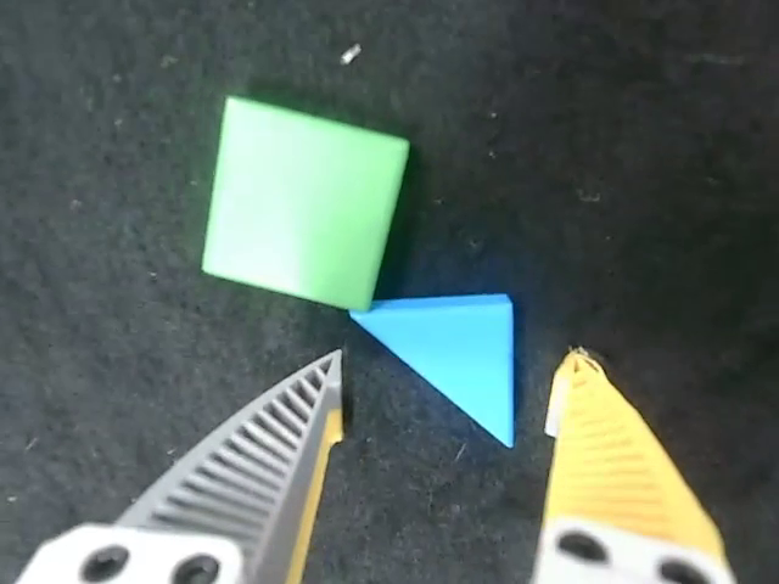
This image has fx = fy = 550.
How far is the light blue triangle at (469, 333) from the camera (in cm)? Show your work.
Actual size ≈ 2.4 cm
Edge pixels: (430, 381), (503, 293)
Size in pixels = √((503 − 430)² + (381 − 293)²) = 114 px
Distance = focal length × actual size / size in pixels = 550 × 2.4 / 114 = 11.6 cm
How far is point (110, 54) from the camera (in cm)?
11.0
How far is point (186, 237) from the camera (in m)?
0.119
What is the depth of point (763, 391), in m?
0.126
